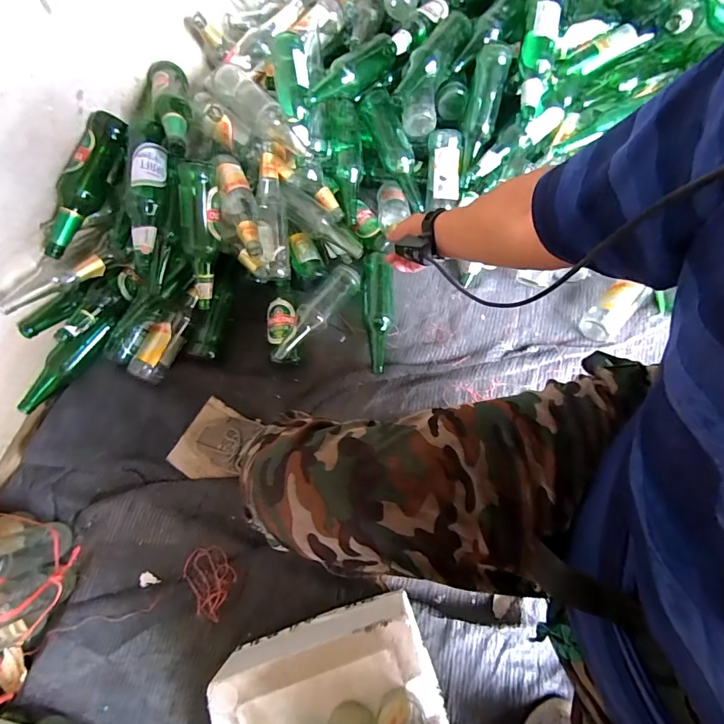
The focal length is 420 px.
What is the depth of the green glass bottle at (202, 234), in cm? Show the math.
Opposite edges: (194, 161), (205, 310)
Actual span: about 27.9 cm
Span in pixels = sqrt((205 - 194)^2 + (310 - 161)^2) = 149 px
Depth = focal length * actual span / span in pixels = 420 * 27.9 / 149 = 78.6 cm
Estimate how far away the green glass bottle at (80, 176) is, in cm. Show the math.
Opposite edges: (117, 117), (47, 256)
Actual span: about 27.4 cm
Span in pixels = sqrt((117 - 47)^2 + (256 - 117)^2) = 156 px
Depth = focal length * actual span / span in pixels = 420 * 27.4 / 156 = 73.8 cm
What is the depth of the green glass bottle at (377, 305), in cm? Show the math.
Opposite edges: (377, 251), (376, 374)
Actual span: about 25.8 cm
Span in pixels = sqrt((377 - 376)^2 + (374 - 251)^2) = 123 px
Depth = focal length * actual span / span in pixels = 420 * 25.8 / 123 = 88.1 cm
